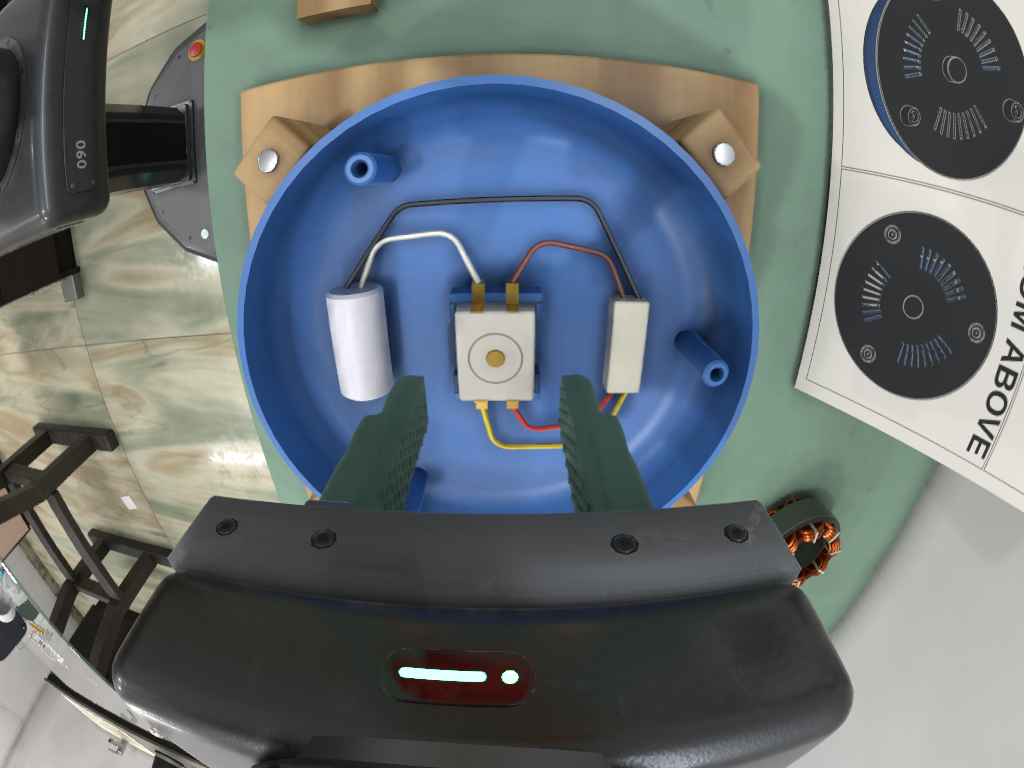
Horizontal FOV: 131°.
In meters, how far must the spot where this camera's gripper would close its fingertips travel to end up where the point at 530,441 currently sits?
0.07

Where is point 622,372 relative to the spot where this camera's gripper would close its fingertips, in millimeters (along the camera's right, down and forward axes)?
(57, -11, 34)

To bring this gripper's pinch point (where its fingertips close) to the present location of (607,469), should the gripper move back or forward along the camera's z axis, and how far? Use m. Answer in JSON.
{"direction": "back", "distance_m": 0.057}

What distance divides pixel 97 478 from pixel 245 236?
6.956 feet

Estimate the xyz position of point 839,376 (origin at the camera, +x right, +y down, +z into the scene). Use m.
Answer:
(0.200, -0.005, 0.223)

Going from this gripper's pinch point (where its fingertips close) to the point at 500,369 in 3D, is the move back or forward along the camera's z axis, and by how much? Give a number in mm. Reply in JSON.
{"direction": "forward", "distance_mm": 22}

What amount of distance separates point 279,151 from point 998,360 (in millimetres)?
344

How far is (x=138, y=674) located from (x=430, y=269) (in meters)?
0.18

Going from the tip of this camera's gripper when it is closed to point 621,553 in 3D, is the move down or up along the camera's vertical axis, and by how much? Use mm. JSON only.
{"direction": "down", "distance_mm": 22}

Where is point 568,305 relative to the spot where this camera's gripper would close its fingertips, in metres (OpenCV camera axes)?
(0.032, -0.040, 0.033)

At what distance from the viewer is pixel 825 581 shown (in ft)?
1.19

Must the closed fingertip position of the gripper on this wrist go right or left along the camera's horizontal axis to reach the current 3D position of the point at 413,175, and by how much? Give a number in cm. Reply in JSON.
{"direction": "left", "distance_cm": 3.4}

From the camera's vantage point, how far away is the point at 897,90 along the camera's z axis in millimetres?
137

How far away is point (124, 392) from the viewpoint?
117.8 cm

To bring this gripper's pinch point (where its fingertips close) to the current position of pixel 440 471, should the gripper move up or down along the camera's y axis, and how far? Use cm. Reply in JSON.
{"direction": "down", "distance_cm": 4.1}

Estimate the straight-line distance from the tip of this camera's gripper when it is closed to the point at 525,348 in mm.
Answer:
30

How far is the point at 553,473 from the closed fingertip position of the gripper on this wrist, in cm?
9.0

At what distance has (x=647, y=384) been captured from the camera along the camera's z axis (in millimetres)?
214

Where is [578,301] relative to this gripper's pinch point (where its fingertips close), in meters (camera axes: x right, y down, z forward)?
(0.037, -0.042, 0.032)

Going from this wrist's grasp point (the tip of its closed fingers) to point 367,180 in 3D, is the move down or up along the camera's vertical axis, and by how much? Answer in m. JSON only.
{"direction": "up", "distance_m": 0.075}
